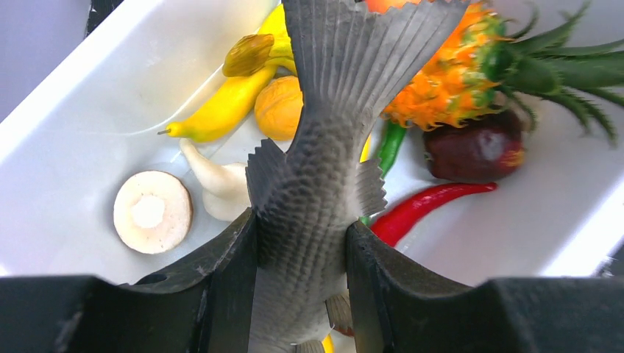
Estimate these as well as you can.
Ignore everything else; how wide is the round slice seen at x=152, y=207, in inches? Around 2.9 in, I'd say.
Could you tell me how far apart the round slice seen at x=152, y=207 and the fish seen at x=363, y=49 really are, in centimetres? Roughly 26.5 cm.
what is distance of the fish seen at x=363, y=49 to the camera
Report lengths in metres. The depth is 0.099 m.
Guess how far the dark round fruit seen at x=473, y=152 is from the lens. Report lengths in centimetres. 26.8 cm.
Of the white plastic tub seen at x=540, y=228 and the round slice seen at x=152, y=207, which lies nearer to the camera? The white plastic tub, by the look of it.
